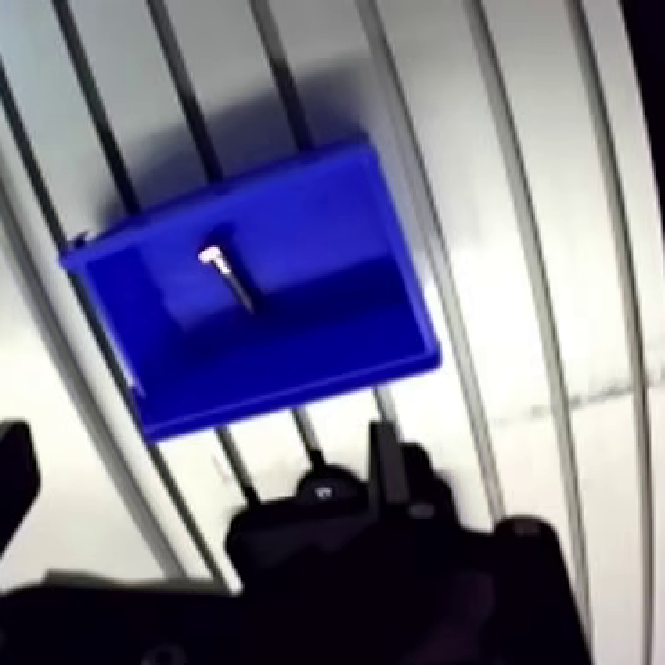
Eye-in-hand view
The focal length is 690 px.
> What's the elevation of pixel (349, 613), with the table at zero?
about 27.6 centimetres
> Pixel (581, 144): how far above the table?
about 0.0 centimetres
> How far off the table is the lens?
about 34.6 centimetres
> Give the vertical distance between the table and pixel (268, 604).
about 27.8 centimetres
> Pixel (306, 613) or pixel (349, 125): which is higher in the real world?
pixel (306, 613)
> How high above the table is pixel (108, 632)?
about 28.6 centimetres
